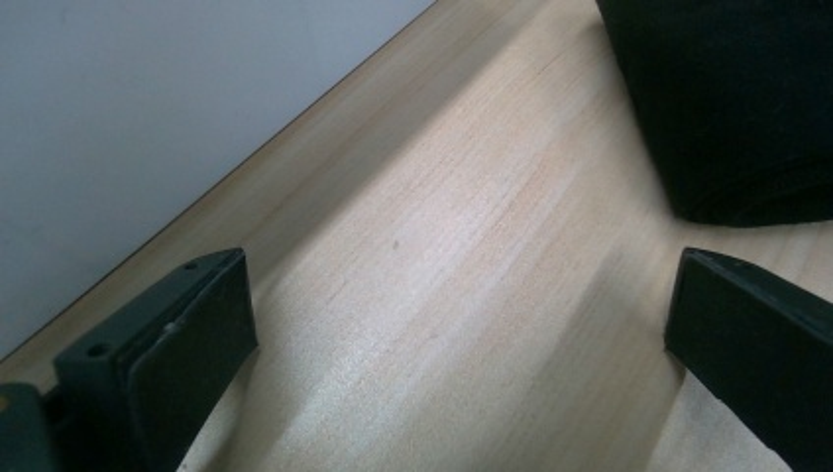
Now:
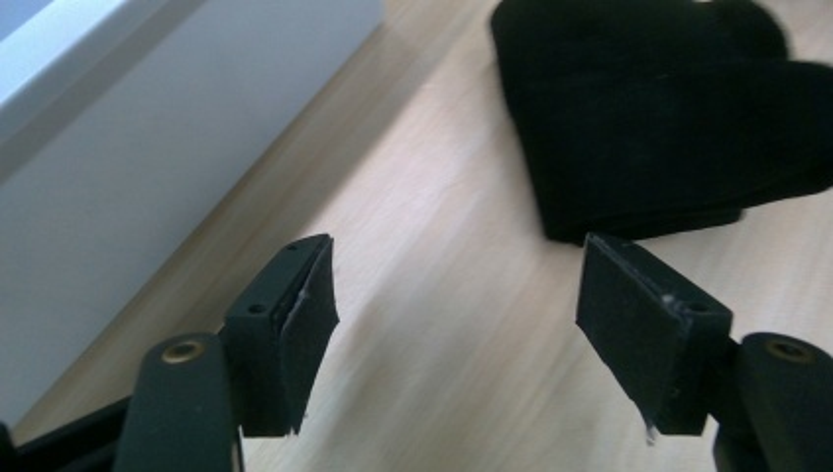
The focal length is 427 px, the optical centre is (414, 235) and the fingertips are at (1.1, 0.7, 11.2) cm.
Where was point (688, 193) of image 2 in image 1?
out of view
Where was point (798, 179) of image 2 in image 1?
out of view
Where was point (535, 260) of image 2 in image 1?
[662, 246]
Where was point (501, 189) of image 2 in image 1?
[610, 160]
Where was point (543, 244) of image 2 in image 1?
[671, 227]
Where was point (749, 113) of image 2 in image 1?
out of view
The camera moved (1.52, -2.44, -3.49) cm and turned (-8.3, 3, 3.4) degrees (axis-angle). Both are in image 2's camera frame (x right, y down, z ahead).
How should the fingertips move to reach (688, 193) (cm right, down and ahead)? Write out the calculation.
Same point in image 1: out of view, so can't triangulate
Depth ≈ 11.9 cm
Right of the camera = (x − centre x) × depth / focal length = (688 − 414) × 11.9 / 427 = 7.6 cm
Down from the camera = (y − centre y) × depth / focal length = (193 − 235) × 11.9 / 427 = -1.2 cm
Offset = (right, down, depth) − fingertips = (7.6, -1.2, 11.9) − (1.1, 0.7, 11.2) = (6.5, -1.9, 0.7) cm
Between the fingers? no
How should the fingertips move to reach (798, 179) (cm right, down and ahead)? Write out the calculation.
Same point in image 1: out of view, so can't triangulate
Depth ≈ 12.1 cm
Right of the camera = (x − centre x) × depth / focal length = (798 − 414) × 12.1 / 427 = 10.9 cm
Down from the camera = (y − centre y) × depth / focal length = (179 − 235) × 12.1 / 427 = -1.6 cm
Offset = (right, down, depth) − fingertips = (10.9, -1.6, 12.1) − (1.1, 0.7, 11.2) = (9.8, -2.3, 0.9) cm
Between the fingers? no
